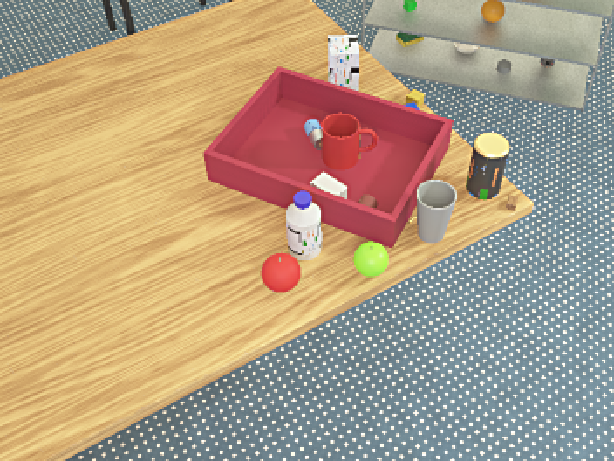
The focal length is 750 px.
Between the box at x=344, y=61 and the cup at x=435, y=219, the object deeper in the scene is the box.
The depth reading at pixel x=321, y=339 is 6.7 feet.
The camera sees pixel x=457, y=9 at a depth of 8.8 feet.
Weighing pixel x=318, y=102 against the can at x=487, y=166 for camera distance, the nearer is the can at x=487, y=166.
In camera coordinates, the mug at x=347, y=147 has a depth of 4.8 feet.
